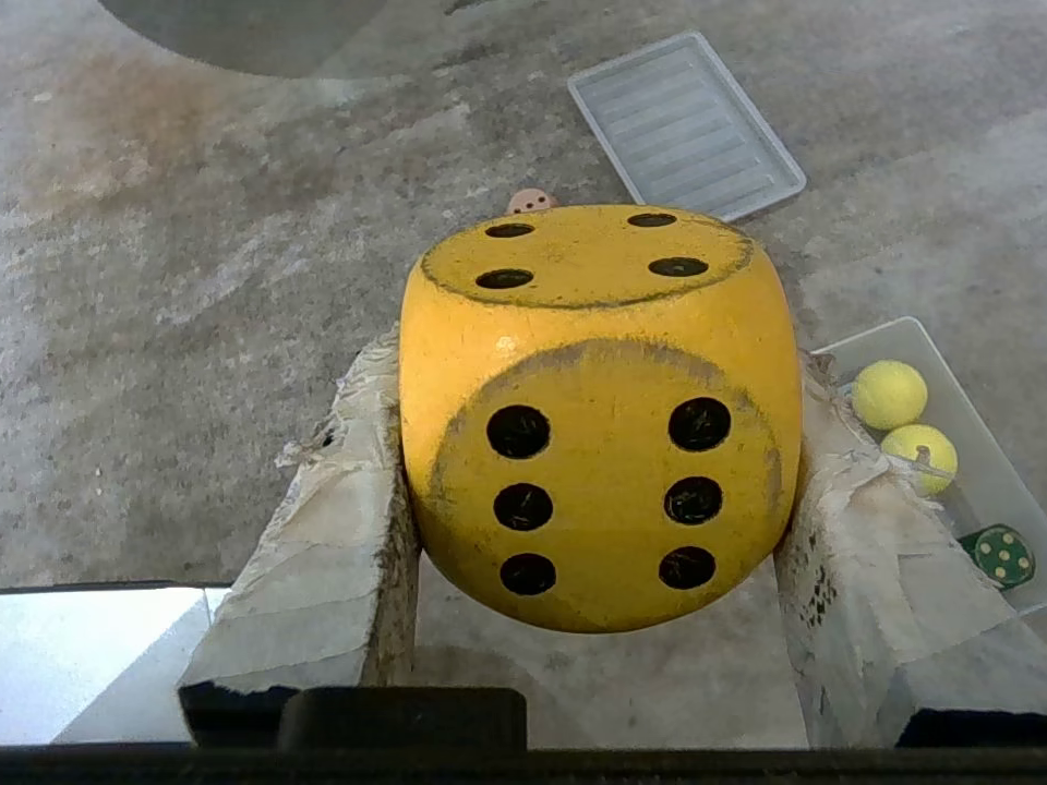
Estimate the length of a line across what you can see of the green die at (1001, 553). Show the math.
Real span ≈ 5.9 cm
Edges: (983, 529), (1023, 582)
Span in the image = √((1023 - 983)² + (582 - 529)²) = 66 px
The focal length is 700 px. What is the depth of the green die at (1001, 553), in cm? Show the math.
Distance from the camera = focal length × real span / span in the image = 700 × 5.9 / 66 = 62.6 cm
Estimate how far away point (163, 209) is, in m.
0.882
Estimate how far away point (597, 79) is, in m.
0.883
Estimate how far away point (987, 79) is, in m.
0.833
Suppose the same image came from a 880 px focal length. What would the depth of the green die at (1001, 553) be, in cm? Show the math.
Distance from the camera = focal length × real span / span in the image = 880 × 5.9 / 66 = 78.7 cm
